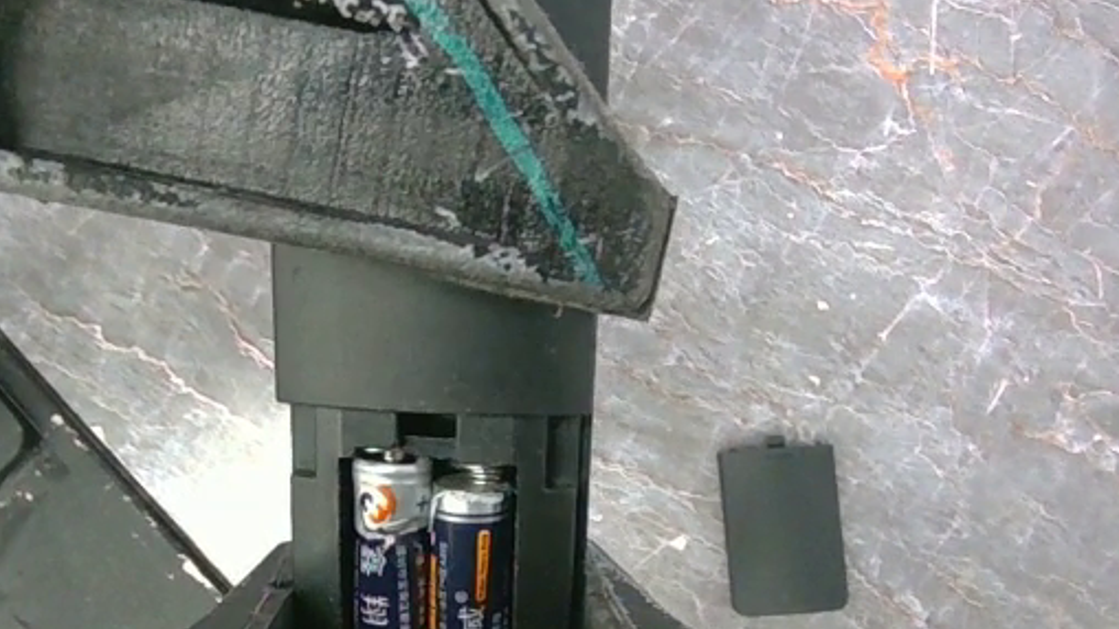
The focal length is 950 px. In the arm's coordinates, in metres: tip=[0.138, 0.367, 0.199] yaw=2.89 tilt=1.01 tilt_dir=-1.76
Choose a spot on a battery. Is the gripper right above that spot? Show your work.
Battery: at (475, 564)
Spot straight below the gripper: (439, 560)
Offset right in the picture: about 0.008 m
Offset up in the picture: about 0.000 m
Picture right, in the arm's axes = (cos(yaw), sin(yaw)) = (cos(2.89), sin(2.89)) = (-0.969, 0.249)
Picture up, in the arm's axes = (-sin(yaw), cos(yaw)) = (-0.249, -0.969)
Move = offset right * picture right + offset up * picture up = 0.008 * (-0.969, 0.249) + 0.000 * (-0.249, -0.969) = (-0.008, 0.002) m
Goal = tip + move = (0.138, 0.367) + (-0.008, 0.002) = (0.130, 0.369) m
Length of the move = sqrt((-0.008)^2 + 0.002^2) = 0.008 m
Lined up (within 0.02 m)? 0.008 < 0.02, so yes
